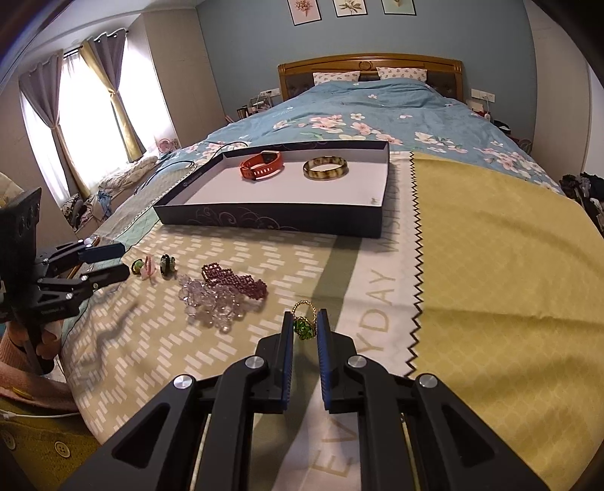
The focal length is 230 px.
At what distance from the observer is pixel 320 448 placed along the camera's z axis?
0.292 ft

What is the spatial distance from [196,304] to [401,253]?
169 mm

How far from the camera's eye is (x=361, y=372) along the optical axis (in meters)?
0.070

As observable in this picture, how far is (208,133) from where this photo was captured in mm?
2357

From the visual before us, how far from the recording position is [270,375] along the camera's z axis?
73 mm

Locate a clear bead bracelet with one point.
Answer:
(211, 302)

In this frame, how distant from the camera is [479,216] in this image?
0.187 meters

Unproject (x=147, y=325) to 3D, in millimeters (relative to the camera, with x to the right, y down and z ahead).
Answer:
(-139, 57, 167)

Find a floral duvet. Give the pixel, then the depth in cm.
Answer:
(378, 113), 86.9 cm

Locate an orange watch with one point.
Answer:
(262, 164)

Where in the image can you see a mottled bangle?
(325, 168)

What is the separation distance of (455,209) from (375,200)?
0.296 ft

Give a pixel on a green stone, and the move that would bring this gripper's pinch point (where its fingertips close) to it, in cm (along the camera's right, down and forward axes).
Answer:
(303, 325), offset (-0.1, 0.1, 0.4)

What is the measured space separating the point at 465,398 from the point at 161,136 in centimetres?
301.7

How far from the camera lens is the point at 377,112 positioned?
0.897m

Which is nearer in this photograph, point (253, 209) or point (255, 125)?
point (253, 209)

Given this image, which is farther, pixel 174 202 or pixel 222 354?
pixel 174 202

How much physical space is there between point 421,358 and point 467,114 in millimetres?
1467

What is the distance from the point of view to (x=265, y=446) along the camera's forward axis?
9.3 centimetres

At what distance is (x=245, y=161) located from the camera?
0.346 m

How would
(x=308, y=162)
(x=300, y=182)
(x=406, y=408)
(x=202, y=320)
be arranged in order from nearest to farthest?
1. (x=406, y=408)
2. (x=202, y=320)
3. (x=300, y=182)
4. (x=308, y=162)

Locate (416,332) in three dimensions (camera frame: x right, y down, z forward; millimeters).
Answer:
(69, 43, 125)

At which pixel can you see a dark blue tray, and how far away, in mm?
(264, 217), 218 mm
